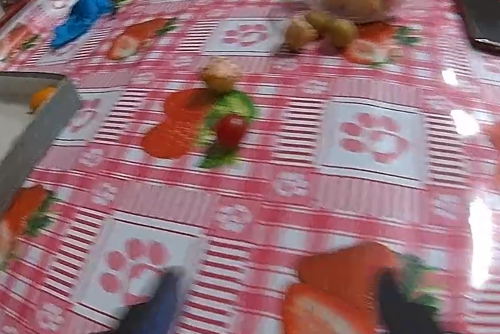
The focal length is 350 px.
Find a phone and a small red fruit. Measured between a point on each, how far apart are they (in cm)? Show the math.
Phone: at (493, 29), depth ≈ 29.0 cm
Small red fruit: at (231, 127), depth ≈ 22.2 cm
Gap in the image plane ≈ 28.2 cm
Depth gap = 29.0 - 22.2 = 6.8 cm
Distance = √(gap in the image plane² + depth gap²) = √(28.2² + 6.8²) = 29.0 cm
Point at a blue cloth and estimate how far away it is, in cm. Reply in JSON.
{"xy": [89, 6], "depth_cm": 37.7}
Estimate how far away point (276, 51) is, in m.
0.297
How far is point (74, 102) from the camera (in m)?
0.274
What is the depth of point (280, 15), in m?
0.336
